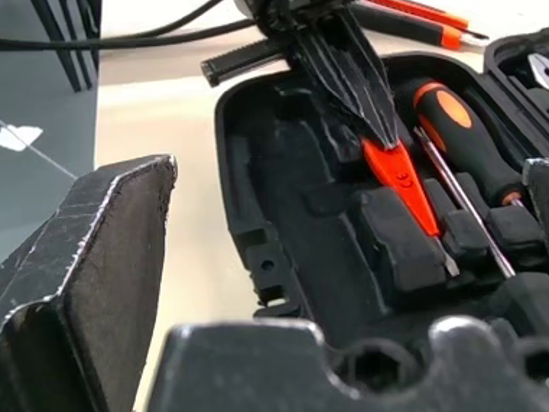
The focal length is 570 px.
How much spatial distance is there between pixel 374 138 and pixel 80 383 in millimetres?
210

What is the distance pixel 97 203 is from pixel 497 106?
0.24 meters

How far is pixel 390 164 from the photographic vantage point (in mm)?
254

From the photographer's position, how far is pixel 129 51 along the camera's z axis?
0.37 meters

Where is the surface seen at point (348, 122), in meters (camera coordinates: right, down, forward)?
(0.036, -0.041, 0.270)

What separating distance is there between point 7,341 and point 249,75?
29.3 cm

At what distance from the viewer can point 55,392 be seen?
0.07 metres

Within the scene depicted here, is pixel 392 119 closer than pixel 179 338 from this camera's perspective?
No

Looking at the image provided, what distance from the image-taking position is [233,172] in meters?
0.25

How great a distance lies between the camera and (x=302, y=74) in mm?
289

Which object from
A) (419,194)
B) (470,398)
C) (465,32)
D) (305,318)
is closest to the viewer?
(470,398)

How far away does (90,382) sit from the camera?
0.07 m

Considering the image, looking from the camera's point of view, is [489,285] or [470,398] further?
[489,285]

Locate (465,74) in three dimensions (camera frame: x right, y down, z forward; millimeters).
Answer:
(103, -71, 297)

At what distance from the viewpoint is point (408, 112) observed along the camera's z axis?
290mm

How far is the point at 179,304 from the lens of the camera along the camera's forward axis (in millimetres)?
234

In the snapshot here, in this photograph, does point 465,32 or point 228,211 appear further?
point 465,32

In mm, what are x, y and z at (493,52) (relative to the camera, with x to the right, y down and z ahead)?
(124, -87, 309)

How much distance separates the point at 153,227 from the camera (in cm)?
9.3

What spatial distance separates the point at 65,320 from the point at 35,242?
0.01 meters

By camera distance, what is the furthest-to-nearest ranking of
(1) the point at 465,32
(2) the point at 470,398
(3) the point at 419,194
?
(1) the point at 465,32, (3) the point at 419,194, (2) the point at 470,398

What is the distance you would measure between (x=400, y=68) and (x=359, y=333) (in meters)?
0.16

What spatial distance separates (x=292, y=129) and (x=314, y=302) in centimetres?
10.4
